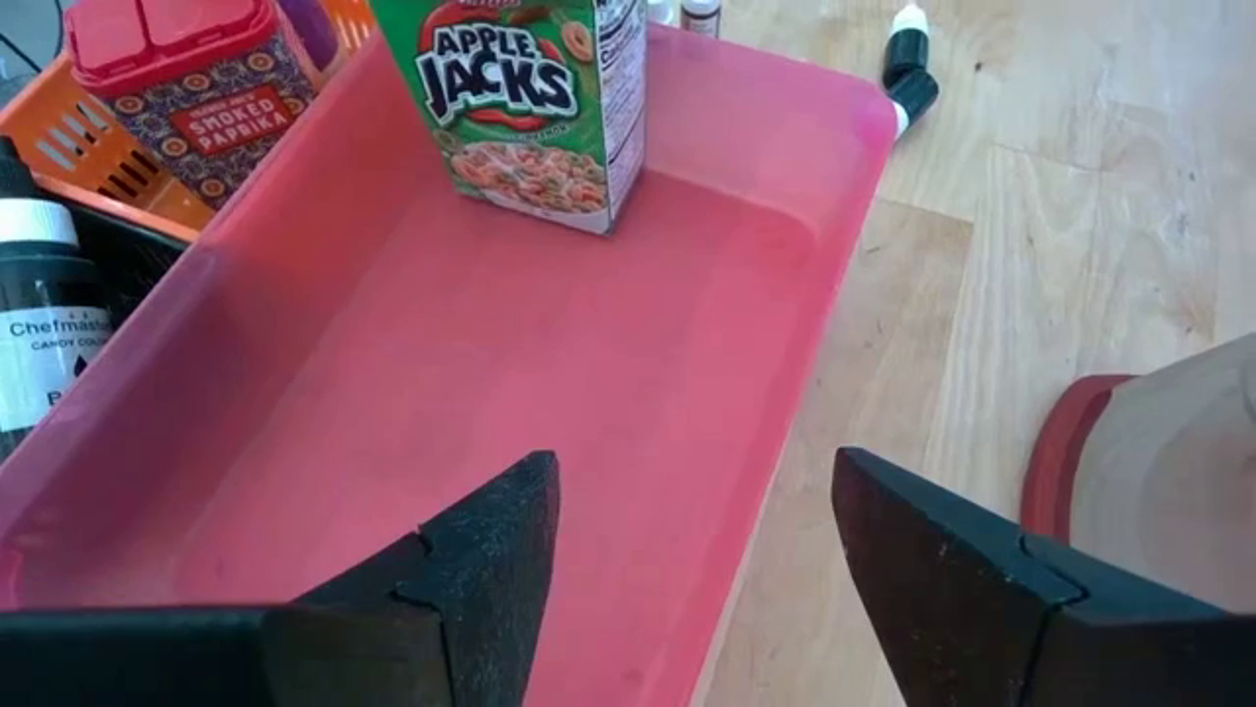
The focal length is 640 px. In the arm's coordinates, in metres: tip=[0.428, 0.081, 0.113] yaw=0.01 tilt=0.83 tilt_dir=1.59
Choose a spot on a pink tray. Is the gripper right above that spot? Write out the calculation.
Pink tray: pixel (589, 372)
Spot straight below the gripper: (668, 578)
Error right in the image ≈ -0.028 m
Error up in the image ≈ 0.075 m
Image right, in the arm's axes = (cos(yaw), sin(yaw)) = (cos(0.01), sin(0.01)) = (1.000, 0.010)
Image up, in the arm's axes = (-sin(yaw), cos(yaw)) = (-0.010, 1.000)
Move = error right × image right + error up × image up = -0.028 × (1.000, 0.010) + 0.075 × (-0.010, 1.000) = (-0.029, 0.075) m
Target = tip + move = (0.428, 0.081) + (-0.029, 0.075) = (0.399, 0.156) m
Distance to move = √((-0.029)² + 0.075²) = 0.080 m
Lined up (within 0.02 m)? 0.080 ≥ 0.02, so no
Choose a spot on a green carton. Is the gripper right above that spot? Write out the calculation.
Green carton: pixel (530, 99)
Spot straight below the gripper: (668, 578)
Error right in the image ≈ -0.045 m
Error up in the image ≈ 0.141 m
Image right, in the arm's axes = (cos(yaw), sin(yaw)) = (cos(0.01), sin(0.01)) = (1.000, 0.010)
Image up, in the arm's axes = (-sin(yaw), cos(yaw)) = (-0.010, 1.000)
Move = error right × image right + error up × image up = -0.045 × (1.000, 0.010) + 0.141 × (-0.010, 1.000) = (-0.046, 0.141) m
Target = tip + move = (0.428, 0.081) + (-0.046, 0.141) = (0.382, 0.222) m
Distance to move = √((-0.046)² + 0.141²) = 0.148 m
Lined up (within 0.02 m)? 0.148 ≥ 0.02, so no
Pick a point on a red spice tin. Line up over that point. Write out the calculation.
Red spice tin: pixel (185, 89)
Spot straight below the gripper: (668, 578)
Error right in the image ≈ -0.164 m
Error up in the image ≈ 0.148 m
Image right, in the arm's axes = (cos(yaw), sin(yaw)) = (cos(0.01), sin(0.01)) = (1.000, 0.010)
Image up, in the arm's axes = (-sin(yaw), cos(yaw)) = (-0.010, 1.000)
Move = error right × image right + error up × image up = -0.164 × (1.000, 0.010) + 0.148 × (-0.010, 1.000) = (-0.165, 0.146) m
Target = tip + move = (0.428, 0.081) + (-0.165, 0.146) = (0.263, 0.227) m
Distance to move = √((-0.165)² + 0.146²) = 0.220 m
Lined up before moving (within 0.02 m)? 0.220 ≥ 0.02, so no
